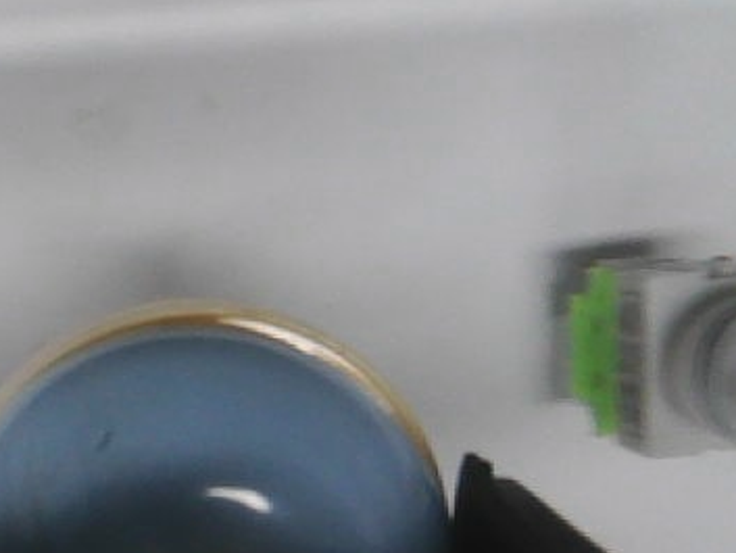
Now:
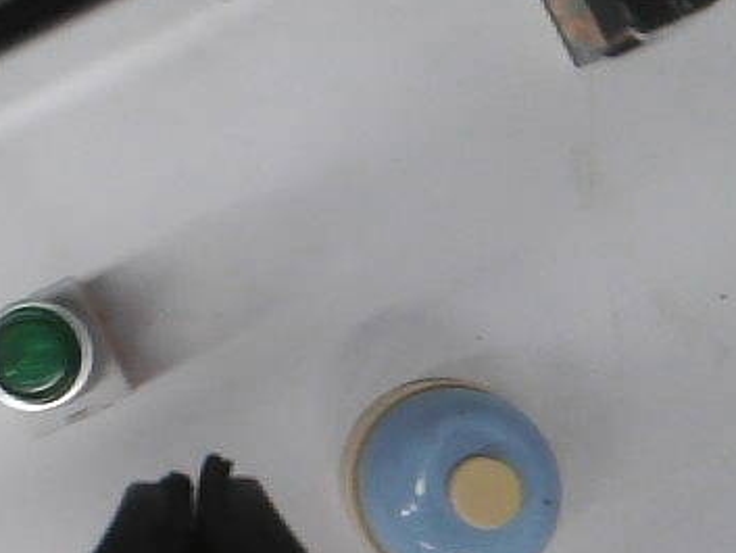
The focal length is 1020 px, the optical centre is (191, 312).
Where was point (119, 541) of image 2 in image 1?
on the gripper
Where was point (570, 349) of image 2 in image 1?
out of view
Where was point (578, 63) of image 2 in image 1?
out of view
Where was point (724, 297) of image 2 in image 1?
out of view
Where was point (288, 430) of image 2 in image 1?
out of view
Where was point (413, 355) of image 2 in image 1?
out of view
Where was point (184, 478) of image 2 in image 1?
on the gripper
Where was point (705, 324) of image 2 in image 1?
out of view
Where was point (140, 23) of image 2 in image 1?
out of view
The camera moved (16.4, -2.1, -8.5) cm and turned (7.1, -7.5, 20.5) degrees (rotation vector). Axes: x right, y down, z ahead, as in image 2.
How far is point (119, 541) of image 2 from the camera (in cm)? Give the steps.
Match in image 1: it moves with the camera, so can't triangulate
Depth by eye ~ 10.3 cm
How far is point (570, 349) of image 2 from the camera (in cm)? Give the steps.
Match in image 1: out of view, so can't triangulate
Depth by eye ~ 32.1 cm
